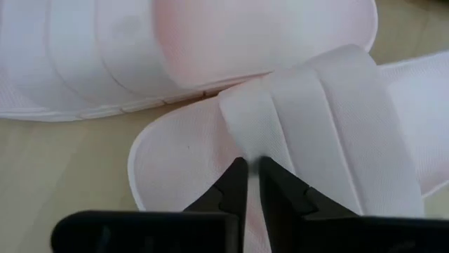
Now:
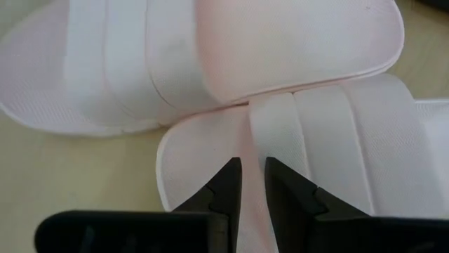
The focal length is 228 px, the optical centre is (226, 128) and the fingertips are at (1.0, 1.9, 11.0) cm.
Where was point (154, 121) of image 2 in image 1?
[113, 107]
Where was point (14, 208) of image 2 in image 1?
out of view
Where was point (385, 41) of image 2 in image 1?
[360, 22]
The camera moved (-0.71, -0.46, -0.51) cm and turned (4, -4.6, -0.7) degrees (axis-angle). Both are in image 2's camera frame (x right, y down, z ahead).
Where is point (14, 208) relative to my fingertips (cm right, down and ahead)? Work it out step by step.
Same point in image 1: out of view, so can't triangulate
Estimated depth ≈ 14.3 cm
Right of the camera ≈ -13.5 cm
Down from the camera ≈ 5.0 cm
From the fingertips = (right, down, depth) - fingertips = (-13.5, 5.0, 14.3) - (1.0, 1.9, 11.0) = (-14.5, 3.1, 3.3) cm
Between the fingers? no
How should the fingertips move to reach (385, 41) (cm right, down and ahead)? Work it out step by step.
Same point in image 1: (360, 22)
Lens distortion: small
Corrected for the turn = (360, 22) rotated by (-4, 4.6, 0.7) degrees = (383, 38)
Disparity in y = 38 - 41 = -3 px, too small to triangulate
Estimated depth ≈ 14.9 cm
Right of the camera ≈ 10.5 cm
Down from the camera ≈ -5.8 cm
From the fingertips = (right, down, depth) - fingertips = (10.5, -5.8, 14.9) - (1.0, 1.9, 11.0) = (9.5, -7.7, 3.9) cm
Between the fingers? no
